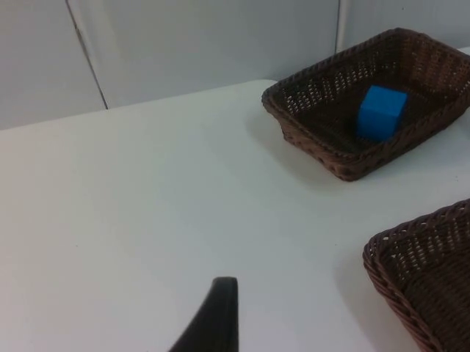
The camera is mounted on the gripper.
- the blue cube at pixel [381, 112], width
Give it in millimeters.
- Approximately 53 millimetres.
